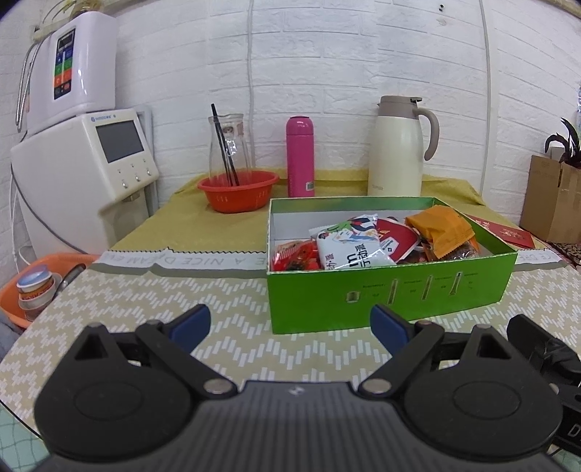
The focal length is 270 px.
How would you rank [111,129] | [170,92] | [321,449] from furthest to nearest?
[170,92]
[111,129]
[321,449]

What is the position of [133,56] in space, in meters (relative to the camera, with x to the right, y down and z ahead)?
(-0.478, -0.533, 0.532)

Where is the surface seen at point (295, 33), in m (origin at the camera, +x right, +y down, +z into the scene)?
(-0.011, -0.519, 0.529)

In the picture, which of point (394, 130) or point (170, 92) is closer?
point (394, 130)

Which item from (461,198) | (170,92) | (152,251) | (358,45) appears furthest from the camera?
(461,198)

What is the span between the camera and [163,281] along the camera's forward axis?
0.323m

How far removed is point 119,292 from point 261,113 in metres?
0.530

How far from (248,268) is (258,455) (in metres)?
0.327

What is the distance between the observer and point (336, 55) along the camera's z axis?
55.2 centimetres

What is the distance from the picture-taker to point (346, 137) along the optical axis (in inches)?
25.41

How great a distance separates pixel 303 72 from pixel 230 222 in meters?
0.411

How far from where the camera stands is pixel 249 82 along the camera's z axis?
1.932 feet

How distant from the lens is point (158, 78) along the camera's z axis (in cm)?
57.1

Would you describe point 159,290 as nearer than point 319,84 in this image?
Yes

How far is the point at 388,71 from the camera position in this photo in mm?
562

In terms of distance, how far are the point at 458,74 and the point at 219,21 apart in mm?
655

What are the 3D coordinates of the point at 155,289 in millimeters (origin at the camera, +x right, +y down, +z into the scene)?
(-182, 62, 305)

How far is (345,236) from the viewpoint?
10.71 inches

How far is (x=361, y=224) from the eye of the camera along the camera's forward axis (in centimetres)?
28.0

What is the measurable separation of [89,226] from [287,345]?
57.6cm

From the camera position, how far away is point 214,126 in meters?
0.504

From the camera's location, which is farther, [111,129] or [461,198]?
[461,198]

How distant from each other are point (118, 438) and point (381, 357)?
22.1 centimetres
